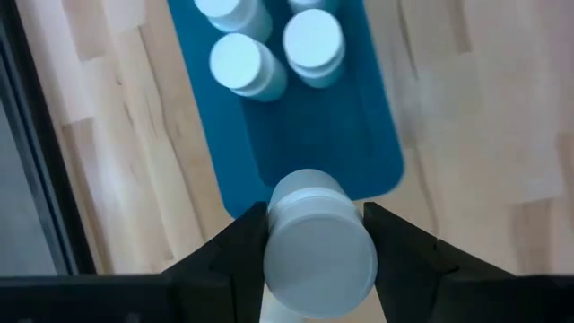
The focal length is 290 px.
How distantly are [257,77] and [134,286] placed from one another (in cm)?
17.2

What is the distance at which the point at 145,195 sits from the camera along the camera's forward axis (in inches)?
11.58

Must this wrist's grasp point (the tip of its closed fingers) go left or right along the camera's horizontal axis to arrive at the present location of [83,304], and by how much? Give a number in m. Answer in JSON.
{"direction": "left", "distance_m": 0.035}

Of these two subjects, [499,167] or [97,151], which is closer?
[499,167]

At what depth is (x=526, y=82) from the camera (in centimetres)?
22.3

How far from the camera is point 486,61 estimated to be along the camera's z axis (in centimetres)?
22.7

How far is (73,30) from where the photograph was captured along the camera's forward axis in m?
0.29

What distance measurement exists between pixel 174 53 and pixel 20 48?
0.556 feet

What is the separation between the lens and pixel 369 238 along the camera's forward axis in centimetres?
8.8

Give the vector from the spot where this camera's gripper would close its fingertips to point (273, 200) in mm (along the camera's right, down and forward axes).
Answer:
(-17, -4, 14)

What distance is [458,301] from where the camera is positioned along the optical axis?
54 mm

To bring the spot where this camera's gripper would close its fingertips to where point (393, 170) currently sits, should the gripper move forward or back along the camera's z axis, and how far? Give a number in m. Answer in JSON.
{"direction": "forward", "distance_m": 0.082}

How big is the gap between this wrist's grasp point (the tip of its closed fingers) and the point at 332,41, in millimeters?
116

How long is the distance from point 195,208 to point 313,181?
0.20m

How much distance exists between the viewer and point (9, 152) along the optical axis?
1.022 feet

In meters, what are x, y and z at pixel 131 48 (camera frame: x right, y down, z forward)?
(-0.154, -0.113, 0.280)

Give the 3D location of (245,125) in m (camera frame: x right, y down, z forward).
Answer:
(-0.040, -0.036, 0.265)

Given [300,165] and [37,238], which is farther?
[37,238]

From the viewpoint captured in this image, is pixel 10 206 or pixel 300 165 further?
pixel 10 206

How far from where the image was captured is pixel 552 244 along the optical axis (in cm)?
23.2

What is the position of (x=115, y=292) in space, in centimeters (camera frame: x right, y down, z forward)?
(-2.1, 1.6, 3.5)

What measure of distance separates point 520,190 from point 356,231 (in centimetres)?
22.1

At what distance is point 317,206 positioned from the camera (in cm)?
9.1

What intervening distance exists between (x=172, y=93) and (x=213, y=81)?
87mm

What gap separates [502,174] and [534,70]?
0.08 m
